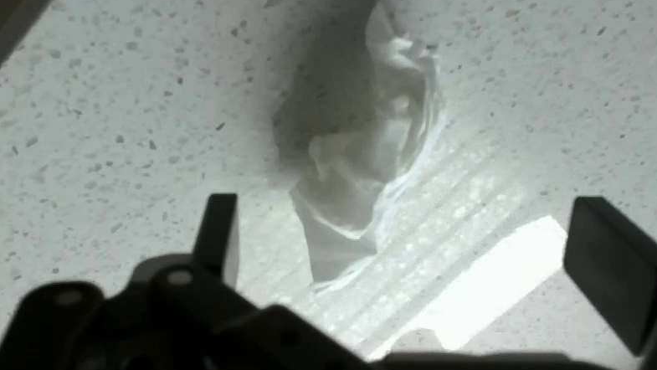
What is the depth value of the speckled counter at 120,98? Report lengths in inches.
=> 8.0 in
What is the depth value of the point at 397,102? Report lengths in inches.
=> 7.9 in
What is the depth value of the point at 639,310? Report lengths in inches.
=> 5.3 in
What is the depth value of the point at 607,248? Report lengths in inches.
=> 5.7 in
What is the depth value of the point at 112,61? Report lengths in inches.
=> 7.6 in
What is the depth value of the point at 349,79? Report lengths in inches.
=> 9.1 in
